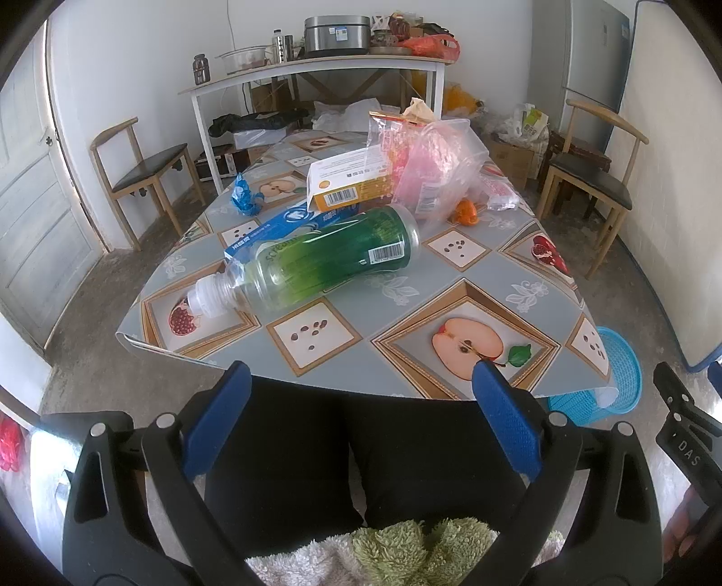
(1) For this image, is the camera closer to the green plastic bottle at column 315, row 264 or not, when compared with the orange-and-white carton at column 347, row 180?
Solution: Yes
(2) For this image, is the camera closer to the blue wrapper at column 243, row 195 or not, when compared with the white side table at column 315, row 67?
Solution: Yes
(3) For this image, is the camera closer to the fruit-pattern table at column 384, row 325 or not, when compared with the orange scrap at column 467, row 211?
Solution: Yes
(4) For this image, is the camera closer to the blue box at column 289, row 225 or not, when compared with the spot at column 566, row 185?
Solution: Yes
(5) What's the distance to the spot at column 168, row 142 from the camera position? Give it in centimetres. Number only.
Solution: 128.8
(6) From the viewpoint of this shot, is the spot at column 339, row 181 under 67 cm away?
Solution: Yes
